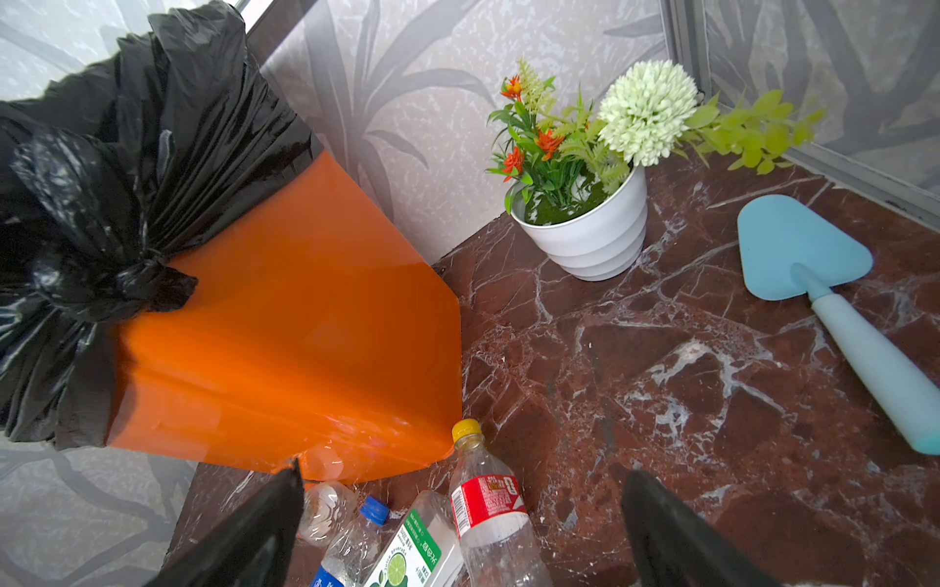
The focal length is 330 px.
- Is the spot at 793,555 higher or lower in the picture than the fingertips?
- Lower
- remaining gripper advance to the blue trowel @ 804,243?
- Roughly 19.7 centimetres
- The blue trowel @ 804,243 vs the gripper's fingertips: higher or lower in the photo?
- Higher
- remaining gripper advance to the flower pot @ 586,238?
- Roughly 23.2 centimetres
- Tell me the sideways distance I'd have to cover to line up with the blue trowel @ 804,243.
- 28.9 centimetres right
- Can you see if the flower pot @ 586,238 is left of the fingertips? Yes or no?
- No
